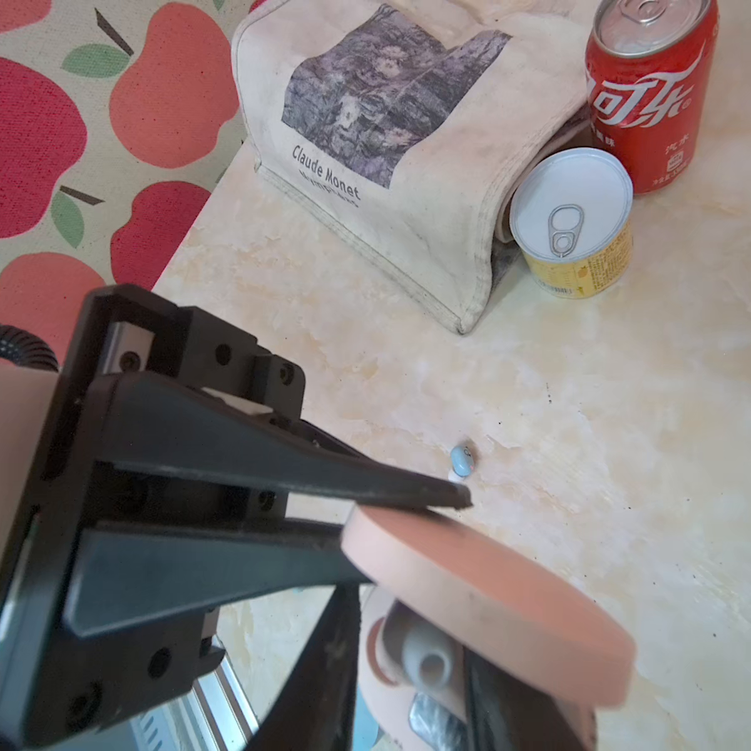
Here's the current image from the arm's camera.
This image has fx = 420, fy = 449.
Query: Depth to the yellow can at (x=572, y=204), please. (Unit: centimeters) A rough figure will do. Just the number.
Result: 27
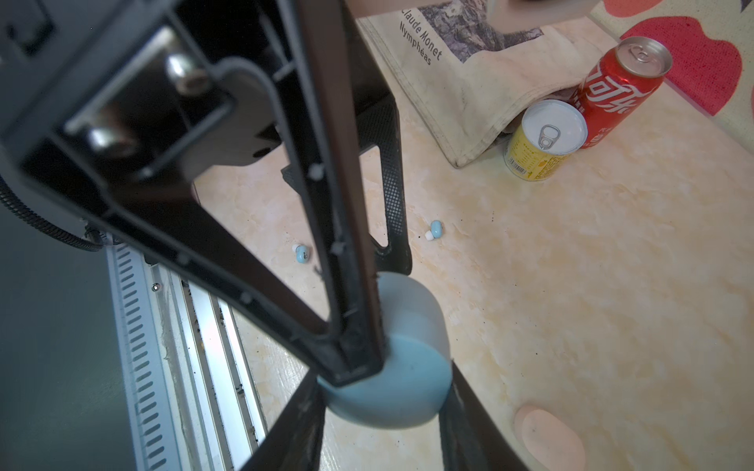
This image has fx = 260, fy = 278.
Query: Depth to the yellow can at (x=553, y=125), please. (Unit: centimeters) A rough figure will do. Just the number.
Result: 32
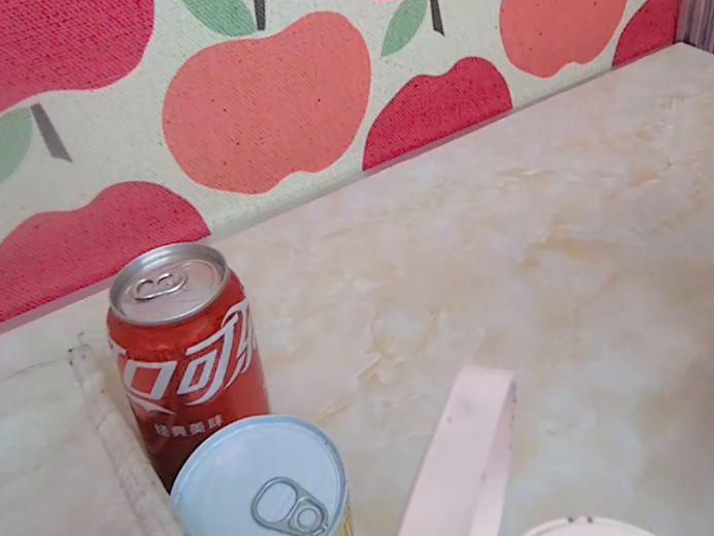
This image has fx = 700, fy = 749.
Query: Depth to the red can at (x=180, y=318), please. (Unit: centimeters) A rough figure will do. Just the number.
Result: 30
